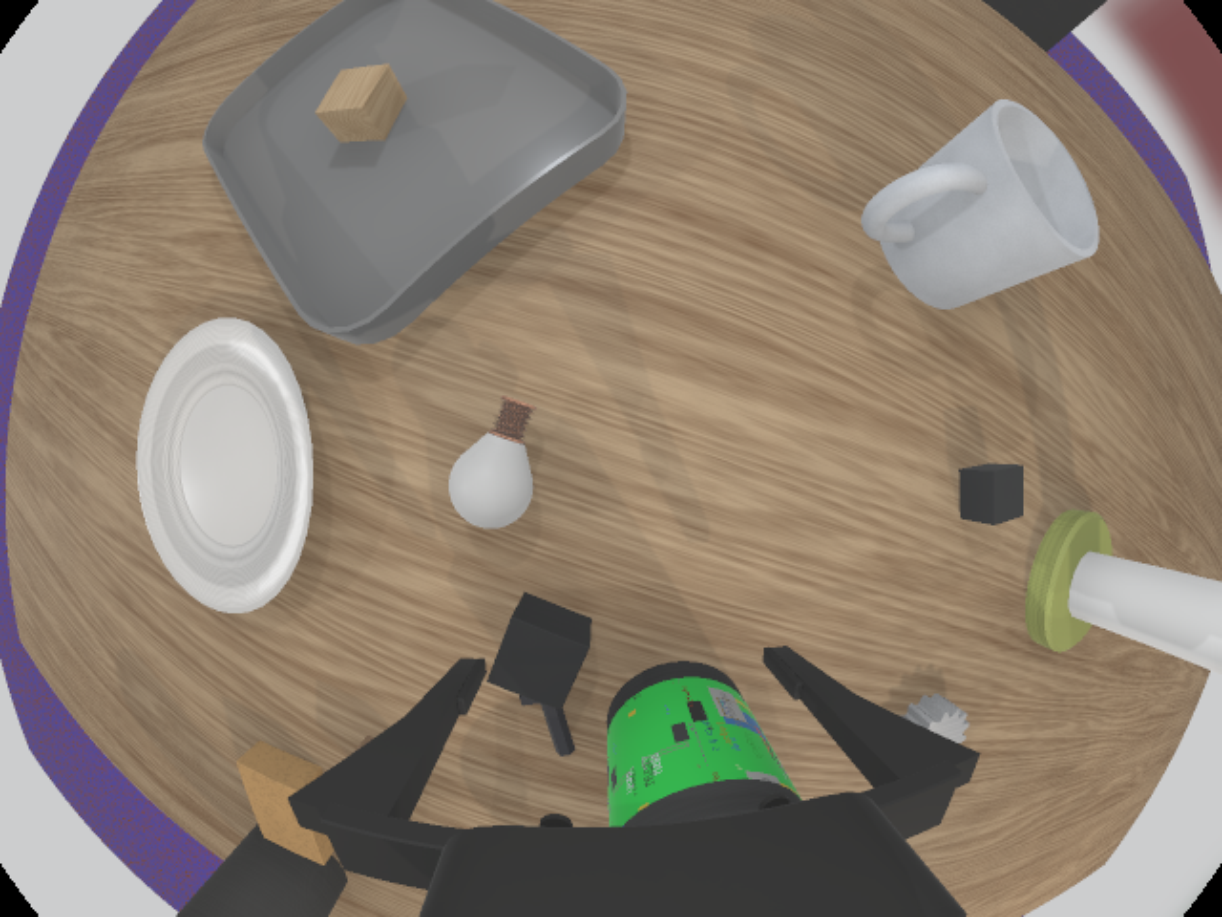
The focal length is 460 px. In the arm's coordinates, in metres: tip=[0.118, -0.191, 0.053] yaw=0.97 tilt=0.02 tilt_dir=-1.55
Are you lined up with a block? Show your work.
Block: pixel (541, 652)
Spot straight below the gripper: (622, 627)
Offset right in the picture: about -0.030 m
Offset up in the picture: about 0.003 m
Picture right, in the arm's axes = (cos(yaw), sin(yaw)) = (cos(0.97), sin(0.97)) = (0.565, 0.825)
Picture up, in the arm's axes = (-sin(yaw), cos(yaw)) = (-0.825, 0.565)
Move = offset right * picture right + offset up * picture up = -0.030 * (0.565, 0.825) + 0.003 * (-0.825, 0.565) = (-0.019, -0.023) m
New position = tip + move = (0.118, -0.191) + (-0.019, -0.023) = (0.099, -0.214) m
Distance to move = sqrt((-0.019)^2 + (-0.023)^2) = 0.030 m
Lined up (within 0.02 m)? 0.030 >= 0.02, so no
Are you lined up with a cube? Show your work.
Cube: pixel (991, 493)
Spot straight below the gripper: (622, 627)
Offset right in the picture: about 0.168 m
Offset up in the picture: about 0.050 m
Picture right, in the arm's axes = (cos(yaw), sin(yaw)) = (cos(0.97), sin(0.97)) = (0.565, 0.825)
Picture up, in the arm's axes = (-sin(yaw), cos(yaw)) = (-0.825, 0.565)
Move = offset right * picture right + offset up * picture up = 0.168 * (0.565, 0.825) + 0.050 * (-0.825, 0.565) = (0.054, 0.167) m
New position = tip + move = (0.118, -0.191) + (0.054, 0.167) = (0.172, -0.024) m
Distance to move = sqrt(0.054^2 + 0.167^2) = 0.176 m
Lined up (within 0.02 m)? 0.176 >= 0.02, so no
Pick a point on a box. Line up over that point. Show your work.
Box: pixel (270, 803)
Spot straight below the gripper: (622, 627)
Offset right in the picture: about -0.195 m
Offset up in the picture: about -0.118 m
Picture right, in the arm's axes = (cos(yaw), sin(yaw)) = (cos(0.97), sin(0.97)) = (0.565, 0.825)
Picture up, in the arm's axes = (-sin(yaw), cos(yaw)) = (-0.825, 0.565)
Move = offset right * picture right + offset up * picture up = -0.195 * (0.565, 0.825) + (-0.118) * (-0.825, 0.565) = (-0.013, -0.228) m
New position = tip + move = (0.118, -0.191) + (-0.013, -0.228) = (0.105, -0.419) m
Distance to move = sqrt((-0.013)^2 + (-0.228)^2) = 0.228 m
Lined up to begin with (within 0.02 m)? 0.228 >= 0.02, so no
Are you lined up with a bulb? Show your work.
Bulb: pixel (495, 472)
Spot straight below the gripper: (622, 627)
Offset right in the picture: about -0.042 m
Offset up in the picture: about 0.065 m
Picture right, in the arm's axes = (cos(yaw), sin(yaw)) = (cos(0.97), sin(0.97)) = (0.565, 0.825)
Picture up, in the arm's axes = (-sin(yaw), cos(yaw)) = (-0.825, 0.565)
Move = offset right * picture right + offset up * picture up = -0.042 * (0.565, 0.825) + 0.065 * (-0.825, 0.565) = (-0.077, 0.002) m
New position = tip + move = (0.118, -0.191) + (-0.077, 0.002) = (0.041, -0.189) m
Distance to move = sqrt((-0.077)^2 + 0.002^2) = 0.077 m
Lined up (within 0.02 m)? 0.077 >= 0.02, so no
